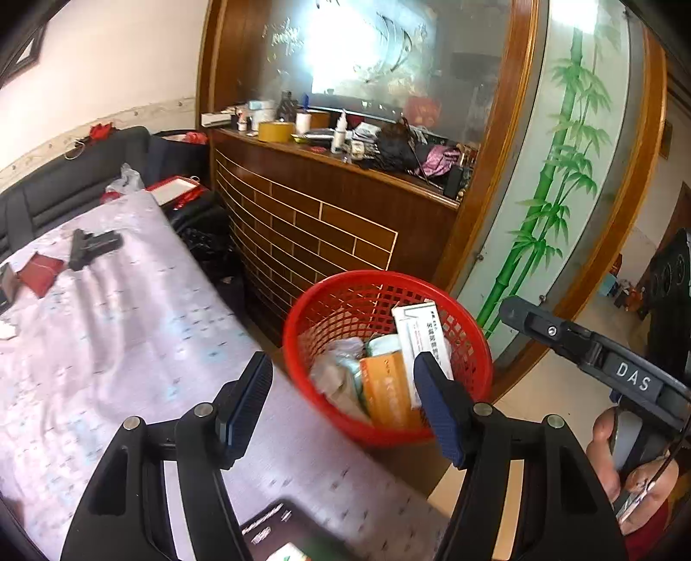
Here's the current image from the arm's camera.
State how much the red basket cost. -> I can't tell the basket's price from the photo.
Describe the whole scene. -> An indoor room has a table with a pale patterned cloth, a black sofa along the wall and a red plastic basket holding packages and bags. Behind them is a wooden counter with brown tiles, a mirror and assorted clutter, next to a glass panel decorated with green bamboo. Black gripper fingers and a hand holding a device marked DAS are in the foreground.
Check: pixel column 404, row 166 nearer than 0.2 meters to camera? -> No
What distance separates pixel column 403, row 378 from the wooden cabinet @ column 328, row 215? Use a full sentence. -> Pixel column 403, row 378 and the wooden cabinet @ column 328, row 215 sit about 0.466 meters from each other.
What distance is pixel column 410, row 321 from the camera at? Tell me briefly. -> The camera depth at pixel column 410, row 321 is 0.282 meters.
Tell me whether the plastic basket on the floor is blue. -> No, it's red.
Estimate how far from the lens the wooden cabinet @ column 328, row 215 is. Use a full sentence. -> The camera sees the wooden cabinet @ column 328, row 215 at a depth of 0.631 meters.
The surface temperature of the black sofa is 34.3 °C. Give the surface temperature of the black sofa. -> 34.3 °C
